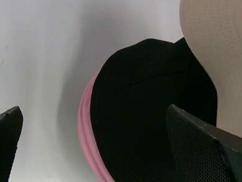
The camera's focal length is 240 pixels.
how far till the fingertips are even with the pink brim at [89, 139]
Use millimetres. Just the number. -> 60
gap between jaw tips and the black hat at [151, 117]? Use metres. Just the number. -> 0.133
